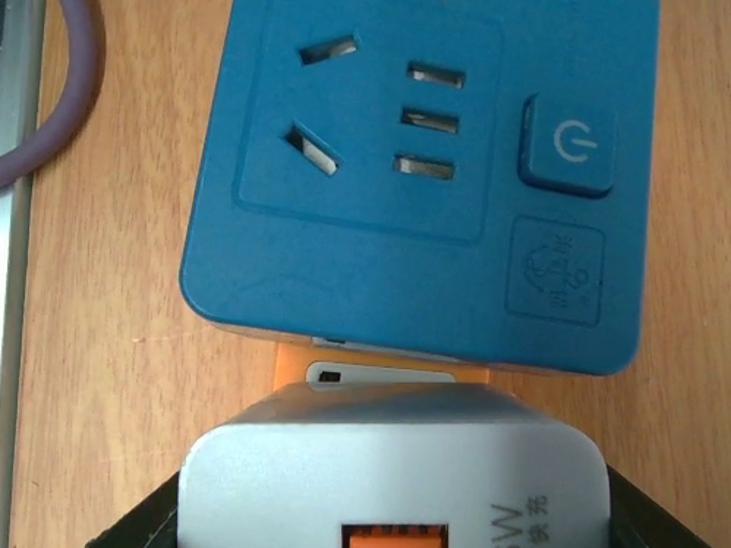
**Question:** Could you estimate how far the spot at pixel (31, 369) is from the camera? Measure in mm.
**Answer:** approx. 156 mm

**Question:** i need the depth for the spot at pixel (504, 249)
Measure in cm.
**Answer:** approx. 7.2 cm

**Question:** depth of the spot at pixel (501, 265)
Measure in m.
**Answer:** approx. 0.072 m

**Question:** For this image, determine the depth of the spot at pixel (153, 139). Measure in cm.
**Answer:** approx. 16.6 cm

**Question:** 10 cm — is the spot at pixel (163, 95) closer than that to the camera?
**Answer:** nope

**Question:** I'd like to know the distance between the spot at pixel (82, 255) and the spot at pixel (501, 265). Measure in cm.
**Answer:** approx. 13.0 cm

